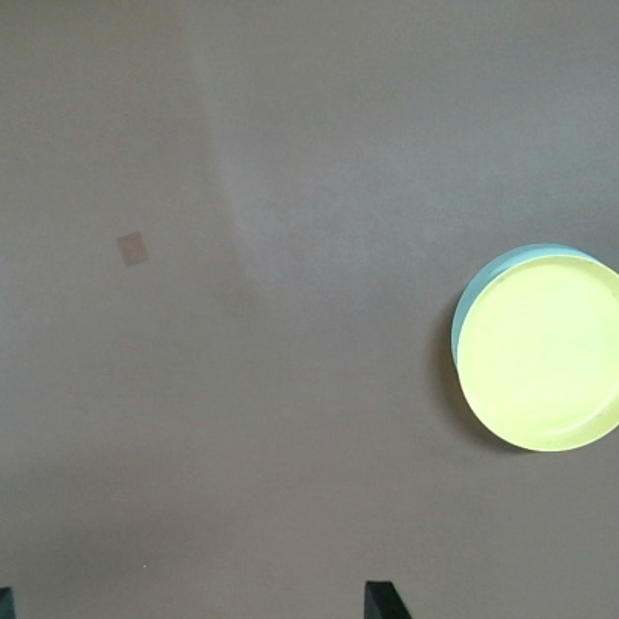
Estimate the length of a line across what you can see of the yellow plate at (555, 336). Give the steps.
Real span ≈ 18.9 cm
Edges: (554, 256), (554, 450)
Span in the image = 450 − 256 = 194 px
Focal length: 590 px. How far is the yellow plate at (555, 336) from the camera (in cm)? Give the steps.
Distance = focal length × real span / span in the image = 590 × 18.9 / 194 = 57.5 cm
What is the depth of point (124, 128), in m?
0.562
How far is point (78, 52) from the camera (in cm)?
55.6
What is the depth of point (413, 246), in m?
0.573
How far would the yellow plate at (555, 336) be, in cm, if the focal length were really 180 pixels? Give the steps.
Distance = focal length × real span / span in the image = 180 × 18.9 / 194 = 17.5 cm
